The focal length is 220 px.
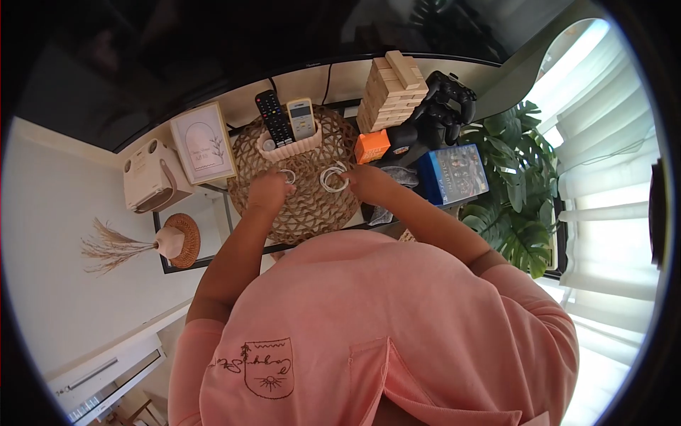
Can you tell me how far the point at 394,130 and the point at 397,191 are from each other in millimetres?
166

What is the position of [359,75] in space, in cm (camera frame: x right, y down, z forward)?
(6.3, -34.2, 45.9)

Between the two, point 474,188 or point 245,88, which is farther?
point 474,188

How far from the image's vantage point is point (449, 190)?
0.48 m

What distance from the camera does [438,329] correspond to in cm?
14.6

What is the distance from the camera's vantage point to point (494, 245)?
635mm

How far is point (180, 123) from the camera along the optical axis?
1.355 feet

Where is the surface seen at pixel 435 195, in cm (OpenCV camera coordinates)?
(25.1, -4.5, 49.8)

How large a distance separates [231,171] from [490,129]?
83.7 cm

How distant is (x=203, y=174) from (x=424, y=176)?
0.59 metres

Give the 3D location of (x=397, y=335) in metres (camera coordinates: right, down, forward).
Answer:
(0.051, 0.097, 0.149)

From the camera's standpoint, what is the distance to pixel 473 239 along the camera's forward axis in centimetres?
31.1

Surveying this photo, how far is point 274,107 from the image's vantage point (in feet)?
1.35

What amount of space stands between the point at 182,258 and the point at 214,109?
42.2 centimetres

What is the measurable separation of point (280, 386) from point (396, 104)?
416 mm

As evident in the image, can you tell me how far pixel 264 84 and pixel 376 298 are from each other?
49.8 centimetres

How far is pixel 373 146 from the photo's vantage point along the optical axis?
1.527 ft

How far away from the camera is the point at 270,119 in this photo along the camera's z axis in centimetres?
43.4

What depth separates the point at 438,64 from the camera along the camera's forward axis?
48.5 cm
